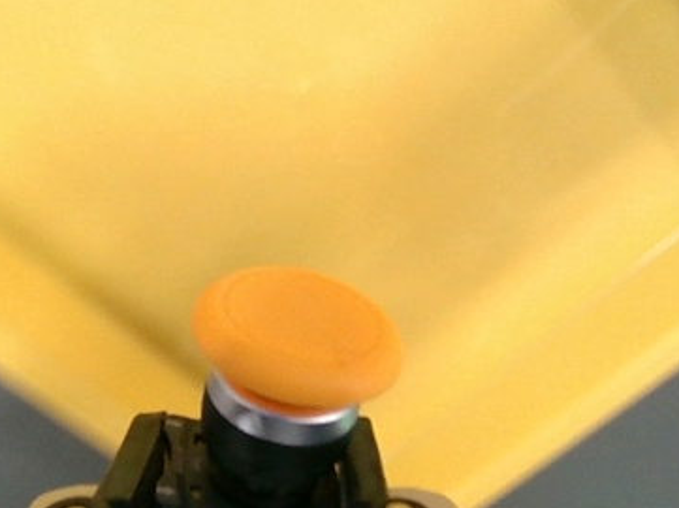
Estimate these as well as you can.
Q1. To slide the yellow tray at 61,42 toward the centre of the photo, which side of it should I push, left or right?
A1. left

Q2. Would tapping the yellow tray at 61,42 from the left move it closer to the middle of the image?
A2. yes

